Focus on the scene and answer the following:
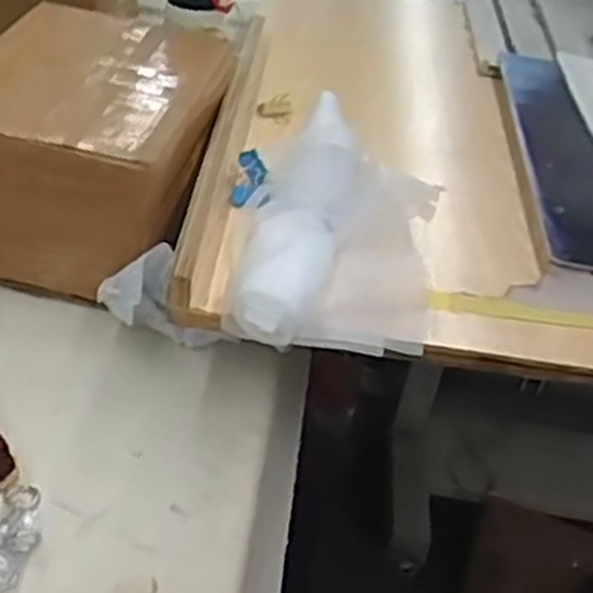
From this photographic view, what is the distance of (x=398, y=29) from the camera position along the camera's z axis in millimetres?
1255

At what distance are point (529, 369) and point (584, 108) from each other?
1.610 ft

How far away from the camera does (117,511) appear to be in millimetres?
606

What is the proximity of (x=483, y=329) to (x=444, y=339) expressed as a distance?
3.7cm

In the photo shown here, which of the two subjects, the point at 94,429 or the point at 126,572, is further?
the point at 94,429

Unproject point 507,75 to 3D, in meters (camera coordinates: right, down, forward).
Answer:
(0.257, -0.270, 1.116)

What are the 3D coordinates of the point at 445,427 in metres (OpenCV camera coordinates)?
(0.261, 0.230, 1.571)

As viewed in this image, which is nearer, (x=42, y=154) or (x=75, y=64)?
(x=42, y=154)

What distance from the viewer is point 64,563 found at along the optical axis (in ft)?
1.878

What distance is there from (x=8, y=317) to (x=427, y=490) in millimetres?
1047

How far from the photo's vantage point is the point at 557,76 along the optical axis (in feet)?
3.629

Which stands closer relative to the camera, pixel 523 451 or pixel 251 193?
pixel 251 193

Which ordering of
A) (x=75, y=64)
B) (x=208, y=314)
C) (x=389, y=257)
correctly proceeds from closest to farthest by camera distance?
(x=208, y=314) → (x=389, y=257) → (x=75, y=64)

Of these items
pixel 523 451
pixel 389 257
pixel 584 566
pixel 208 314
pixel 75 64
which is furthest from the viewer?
pixel 523 451

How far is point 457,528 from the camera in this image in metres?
1.587

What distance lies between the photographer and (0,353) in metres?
0.692

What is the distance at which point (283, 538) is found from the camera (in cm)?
70.2

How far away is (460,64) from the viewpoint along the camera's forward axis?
3.849 feet

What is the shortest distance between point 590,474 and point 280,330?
1211mm

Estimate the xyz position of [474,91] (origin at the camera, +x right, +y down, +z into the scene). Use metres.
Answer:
(0.215, -0.248, 1.103)

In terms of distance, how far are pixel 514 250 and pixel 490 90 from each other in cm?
37.7

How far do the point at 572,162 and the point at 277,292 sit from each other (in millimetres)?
431

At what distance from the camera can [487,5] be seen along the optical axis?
138.3 centimetres
